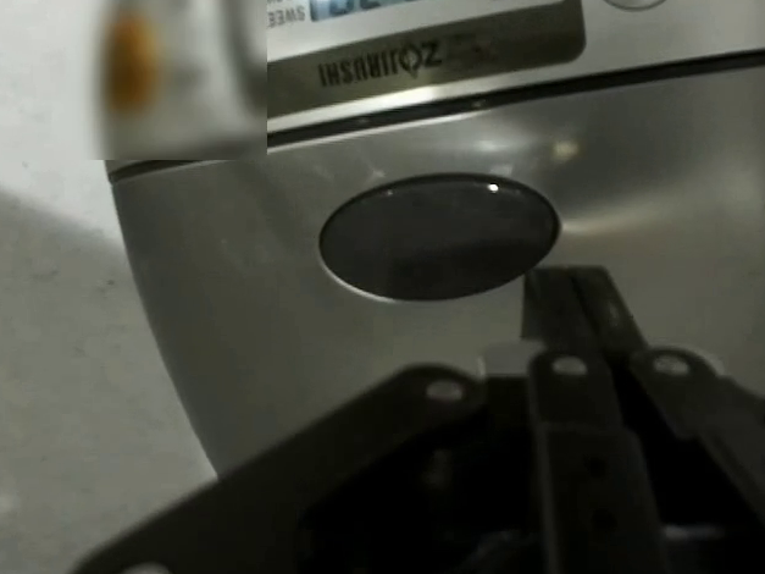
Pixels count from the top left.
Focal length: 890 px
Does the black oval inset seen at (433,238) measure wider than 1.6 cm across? yep
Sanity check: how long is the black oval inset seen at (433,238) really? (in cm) 6 cm
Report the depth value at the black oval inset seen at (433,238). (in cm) 22 cm
